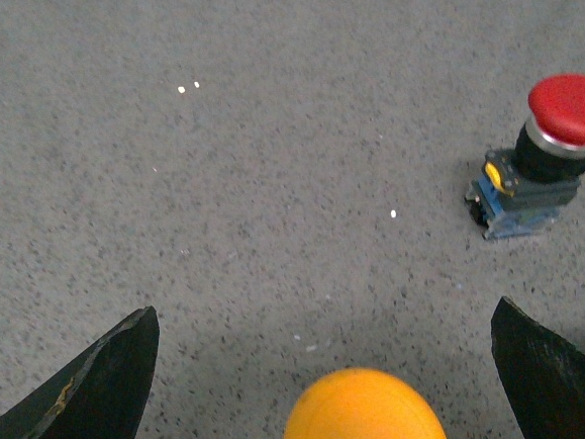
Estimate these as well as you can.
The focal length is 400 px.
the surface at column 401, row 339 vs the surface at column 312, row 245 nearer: The surface at column 401, row 339
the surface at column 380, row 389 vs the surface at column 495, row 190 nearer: The surface at column 380, row 389
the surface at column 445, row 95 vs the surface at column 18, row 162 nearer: The surface at column 18, row 162
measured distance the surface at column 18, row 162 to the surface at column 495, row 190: 27.4 cm
